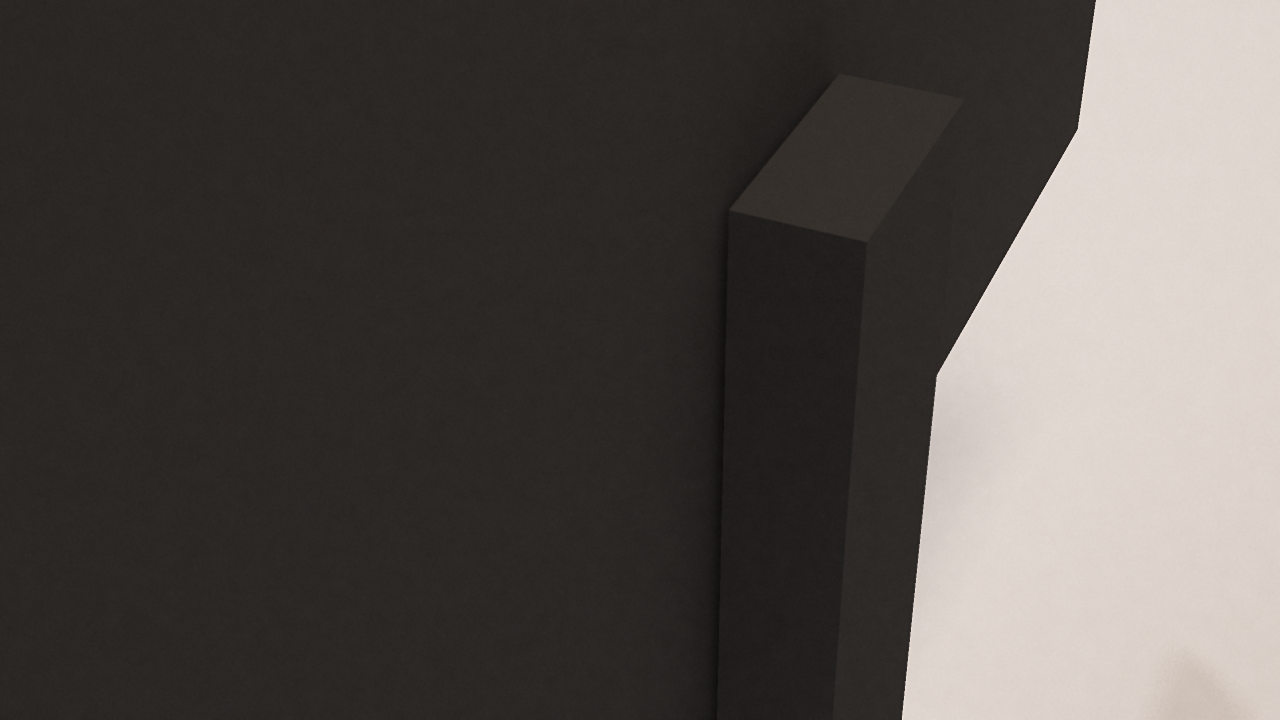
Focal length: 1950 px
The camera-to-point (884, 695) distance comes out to 43.7 centimetres.
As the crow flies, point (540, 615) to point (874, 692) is 14.2 centimetres.
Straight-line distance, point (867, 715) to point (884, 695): 1.3 centimetres.
